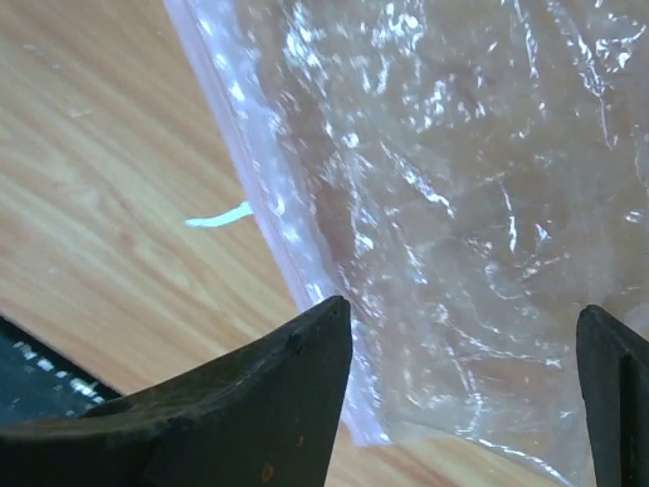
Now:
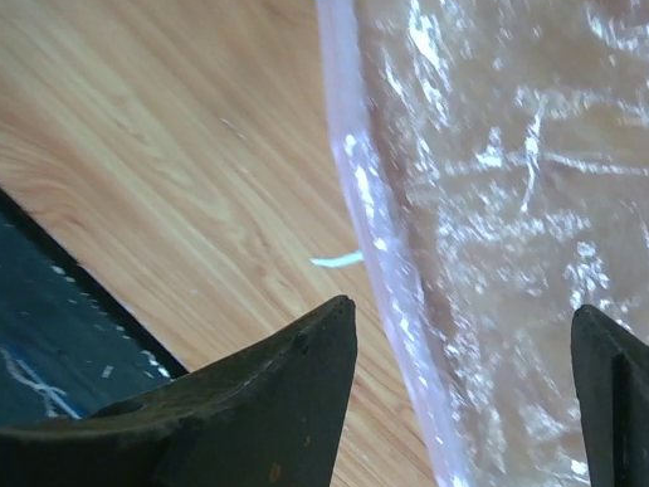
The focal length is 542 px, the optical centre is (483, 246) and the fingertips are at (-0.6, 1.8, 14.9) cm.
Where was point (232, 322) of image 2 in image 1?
[109, 303]
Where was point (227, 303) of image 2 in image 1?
[96, 281]
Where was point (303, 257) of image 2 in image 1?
[176, 218]
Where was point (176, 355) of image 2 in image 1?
[54, 345]
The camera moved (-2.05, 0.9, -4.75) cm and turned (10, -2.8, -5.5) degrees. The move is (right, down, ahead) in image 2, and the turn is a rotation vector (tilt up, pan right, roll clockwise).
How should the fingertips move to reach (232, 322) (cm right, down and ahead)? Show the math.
In image 1: (109, 303)
Lens distortion: small
With the camera's turn undone = (109, 303) rotated by (-10, 2.8, 5.5) degrees = (129, 362)
Disparity in x = 129 - 232 = -103 px
Pixels from centre = 129 - 483 = -354 px
Depth = (focal length * move right - pixels from centre * move ahead) / disparity = (542 * (-2.05) - (-354) * (-4.75)) / (-103) = (-1111.1 - 1681.5) / (-103) = -2792.6 / (-103) = 27.1 cm
Right of the camera ~ -12.7 cm
Down from the camera ~ 3.9 cm
From the fingertips = (right, down, depth) - fingertips = (-12.7, 3.9, 27.1) - (-0.6, 1.8, 14.9) = (-12.1, 2.1, 12.2) cm
Between the fingers? no
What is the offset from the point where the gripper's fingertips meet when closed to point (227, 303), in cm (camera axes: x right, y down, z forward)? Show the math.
In image 1: (96, 281)
Lens distortion: small
With the camera's turn undone = (96, 281) rotated by (-10, 2.8, 5.5) degrees = (121, 339)
Disparity in x = 121 - 227 = -106 px
Pixels from centre = 121 - 483 = -362 px
Depth = (focal length * move right - pixels from centre * move ahead) / disparity = (542 * (-2.05) - (-362) * (-4.75)) / (-106) = (-1111.1 - 1719.5) / (-106) = -2830.6 / (-106) = 26.7 cm
Right of the camera ~ -12.8 cm
Down from the camera ~ 2.9 cm
From the fingertips = (right, down, depth) - fingertips = (-12.8, 2.9, 26.7) - (-0.6, 1.8, 14.9) = (-12.2, 1.1, 11.8) cm
Between the fingers? no
